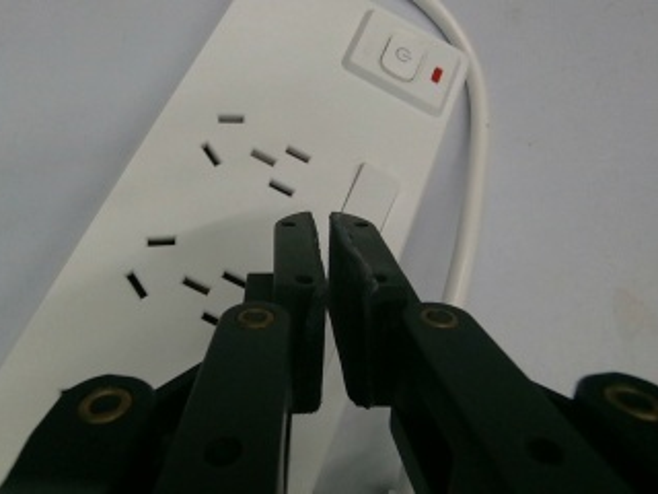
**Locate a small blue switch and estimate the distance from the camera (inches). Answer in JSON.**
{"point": null, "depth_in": null}

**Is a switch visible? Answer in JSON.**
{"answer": true}

